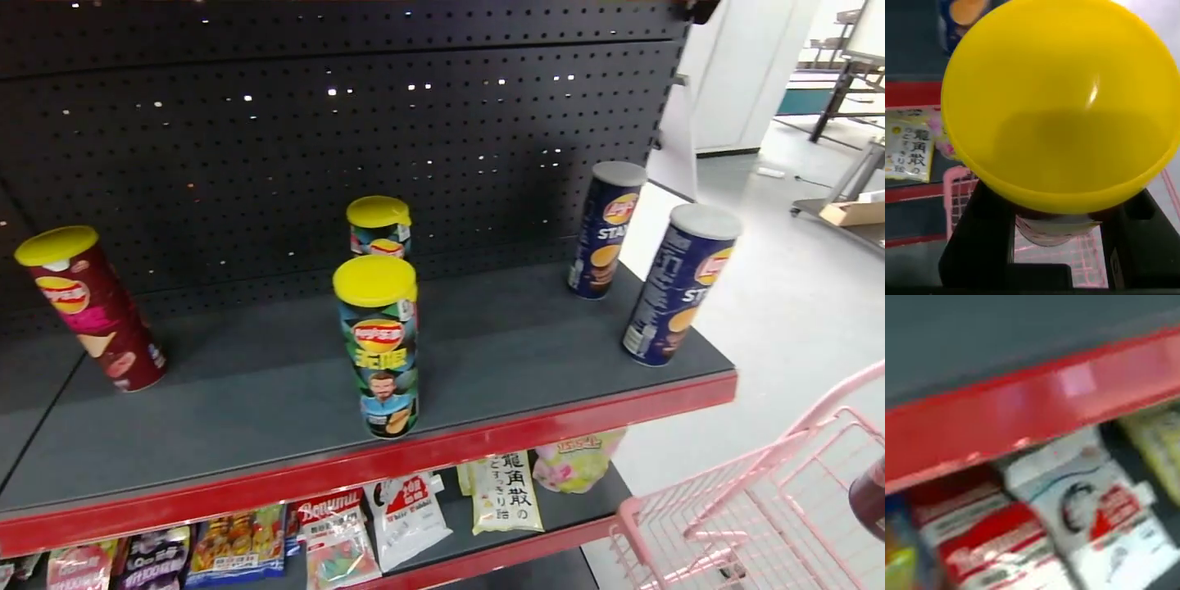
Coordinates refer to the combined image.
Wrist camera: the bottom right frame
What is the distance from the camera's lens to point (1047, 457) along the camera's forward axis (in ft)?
2.412

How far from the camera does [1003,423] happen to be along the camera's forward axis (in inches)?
12.13

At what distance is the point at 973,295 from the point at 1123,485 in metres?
0.423

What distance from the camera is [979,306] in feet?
1.134

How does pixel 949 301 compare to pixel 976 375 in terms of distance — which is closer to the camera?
pixel 976 375

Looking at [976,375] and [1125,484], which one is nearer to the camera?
[976,375]

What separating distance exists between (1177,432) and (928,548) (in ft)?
1.249

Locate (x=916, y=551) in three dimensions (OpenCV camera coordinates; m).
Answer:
(-0.136, 0.129, 0.662)

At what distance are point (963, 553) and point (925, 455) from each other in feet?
1.247

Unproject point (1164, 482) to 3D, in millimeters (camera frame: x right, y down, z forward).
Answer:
(175, 56, 781)

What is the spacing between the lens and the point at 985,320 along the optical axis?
13.21 inches

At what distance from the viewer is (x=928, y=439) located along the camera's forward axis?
0.291 meters

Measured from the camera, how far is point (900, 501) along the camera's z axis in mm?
708

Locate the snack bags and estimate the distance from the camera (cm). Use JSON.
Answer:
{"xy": [1015, 551], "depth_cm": 65.4}

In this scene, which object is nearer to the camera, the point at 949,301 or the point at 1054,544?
the point at 949,301

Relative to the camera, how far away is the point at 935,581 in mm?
642

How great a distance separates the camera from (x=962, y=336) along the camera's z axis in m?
0.324

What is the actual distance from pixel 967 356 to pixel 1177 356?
0.122m
